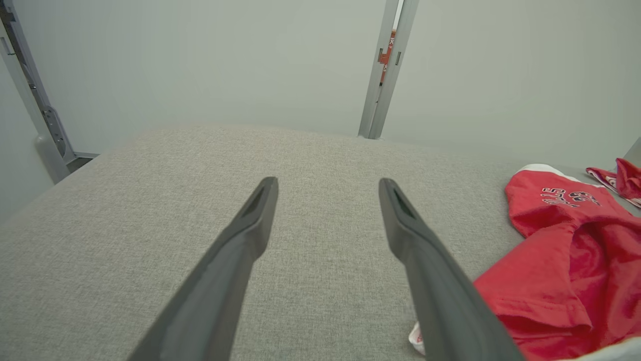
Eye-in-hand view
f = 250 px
<question>The point at (551,313) or the point at (253,242): which one is farther away from the camera?</question>
<answer>The point at (551,313)</answer>
<question>The point at (71,134) or the point at (146,25): which one is farther away from the camera?</question>
<answer>The point at (71,134)</answer>
<question>The point at (345,247) or the point at (362,100): which one is farther away from the camera?</question>
<answer>The point at (362,100)</answer>
<question>What is the depth value of the point at (148,274), in millimetres?</question>
<answer>192 mm</answer>
